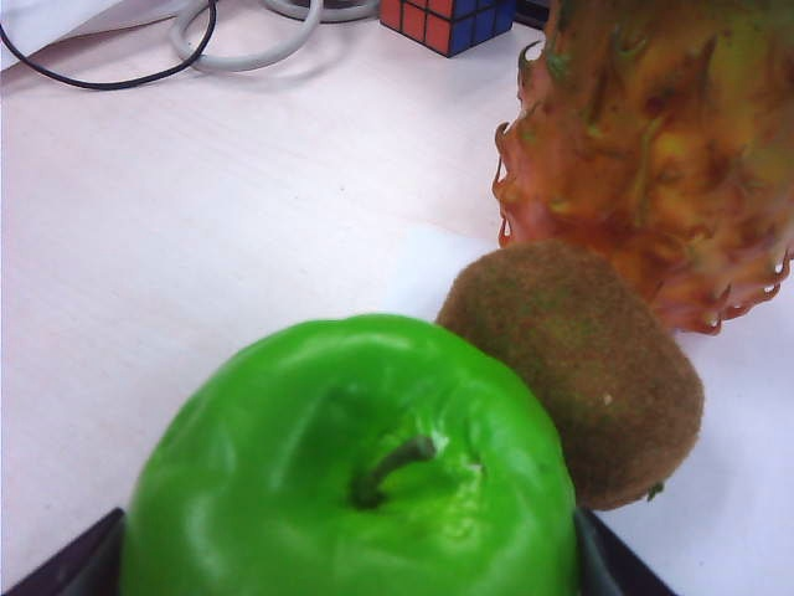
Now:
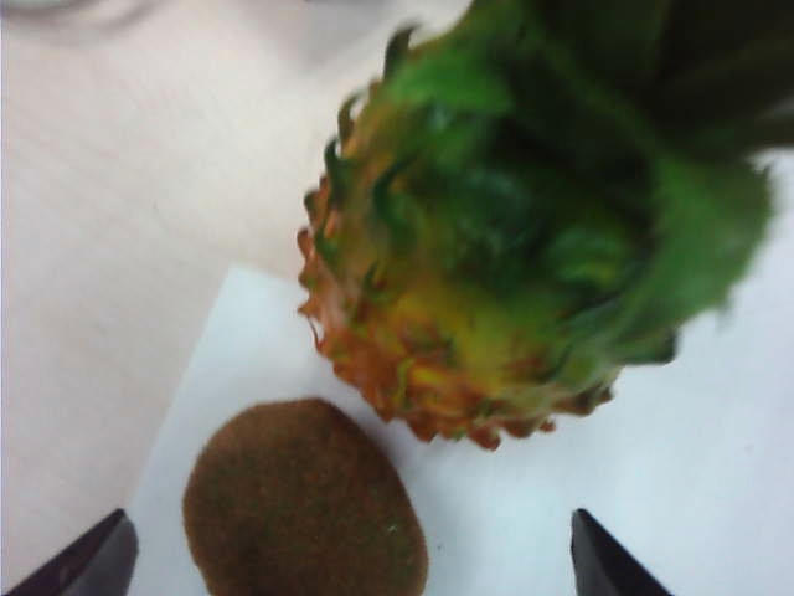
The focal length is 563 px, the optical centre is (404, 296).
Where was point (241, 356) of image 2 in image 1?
[428, 288]
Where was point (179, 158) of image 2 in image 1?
[358, 155]
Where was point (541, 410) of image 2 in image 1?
[791, 183]
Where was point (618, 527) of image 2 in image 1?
out of view
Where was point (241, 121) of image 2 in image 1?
[406, 131]
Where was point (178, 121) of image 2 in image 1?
[355, 133]
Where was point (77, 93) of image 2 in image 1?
[274, 119]
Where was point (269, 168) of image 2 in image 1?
[435, 159]
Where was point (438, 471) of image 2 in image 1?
hidden
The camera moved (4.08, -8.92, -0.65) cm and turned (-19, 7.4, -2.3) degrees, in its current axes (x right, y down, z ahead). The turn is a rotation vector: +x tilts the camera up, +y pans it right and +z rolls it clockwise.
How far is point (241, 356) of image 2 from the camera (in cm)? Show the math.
Same point in image 1: (428, 288)
Lens distortion: small
Without the rotation = (428, 288) rotated by (19, -7.4, 2.3) degrees = (358, 92)
Disparity in y = 92 - 356 = -264 px
Pixels from centre = 92 - 296 = -204 px
Depth = (focal length · move down - pixels from centre · move ahead) / disparity = (563 · (-8.92) - (-204) · (-0.65)) / (-264) = (-5021.96 - 132.6) / (-264) = -5154.56 / (-264) = 19.5 cm
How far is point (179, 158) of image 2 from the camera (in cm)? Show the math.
Same point in image 1: (358, 155)
Lens distortion: small
Without the rotation = (358, 155) rotated by (19, -7.4, 2.3) degrees = (280, -80)
Disparity in y = -80 - 158 = -238 px
Pixels from centre = -80 - 296 = -376 px
Depth = (focal length · move down - pixels from centre · move ahead) / disparity = (563 · (-8.92) - (-376) · (-0.65)) / (-238) = (-5021.96 - 244.4) / (-238) = -5266.36 / (-238) = 22.1 cm
